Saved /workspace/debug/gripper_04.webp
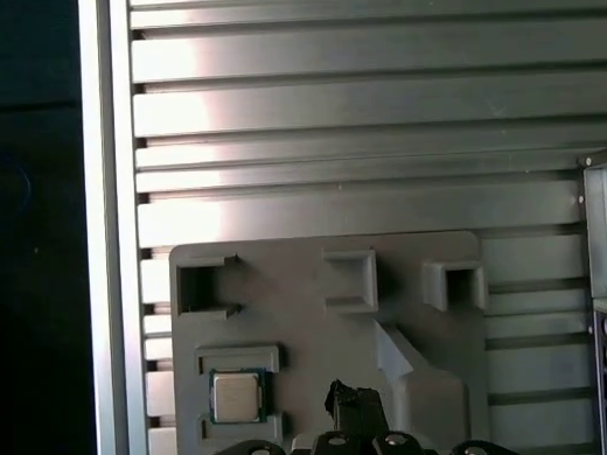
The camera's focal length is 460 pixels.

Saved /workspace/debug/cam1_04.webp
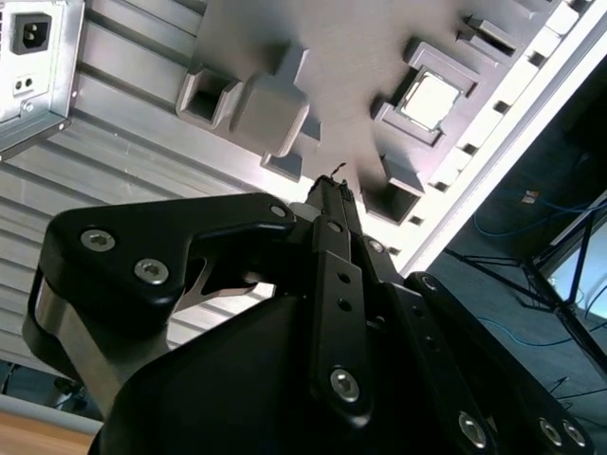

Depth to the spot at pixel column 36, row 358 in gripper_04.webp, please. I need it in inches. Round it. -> 48 inches
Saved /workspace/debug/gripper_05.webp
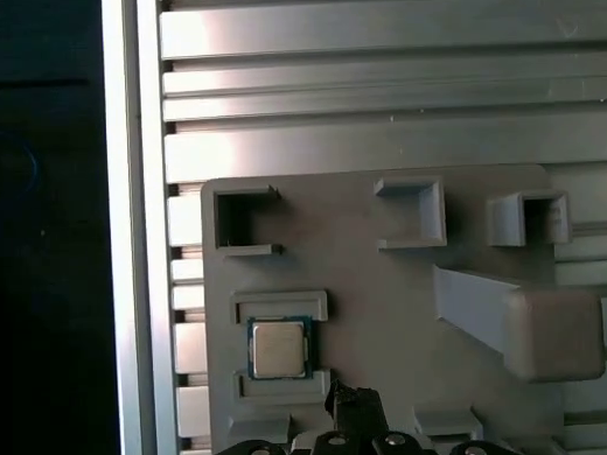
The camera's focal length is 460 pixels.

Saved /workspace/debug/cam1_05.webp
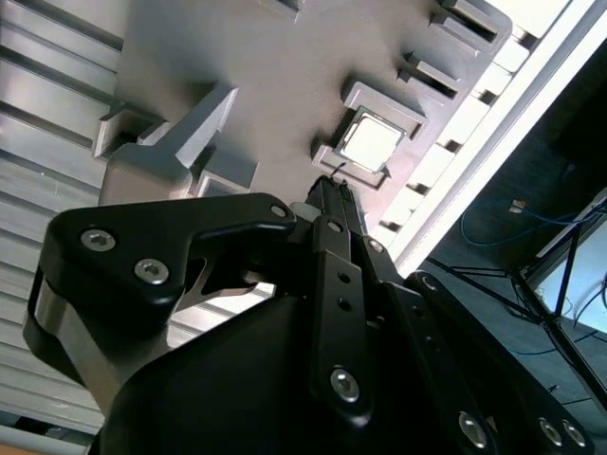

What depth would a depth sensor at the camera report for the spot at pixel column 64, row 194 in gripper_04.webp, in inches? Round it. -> 48 inches
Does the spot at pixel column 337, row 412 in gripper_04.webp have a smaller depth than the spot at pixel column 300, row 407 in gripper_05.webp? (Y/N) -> Y
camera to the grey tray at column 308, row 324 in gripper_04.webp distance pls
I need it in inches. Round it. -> 13 inches
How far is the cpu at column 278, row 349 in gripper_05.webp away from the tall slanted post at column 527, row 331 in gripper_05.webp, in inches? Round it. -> 6 inches
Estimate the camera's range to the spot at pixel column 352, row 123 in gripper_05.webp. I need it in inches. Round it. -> 12 inches
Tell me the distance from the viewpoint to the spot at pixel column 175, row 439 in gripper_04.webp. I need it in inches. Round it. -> 13 inches
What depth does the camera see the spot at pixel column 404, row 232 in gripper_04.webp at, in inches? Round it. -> 13 inches
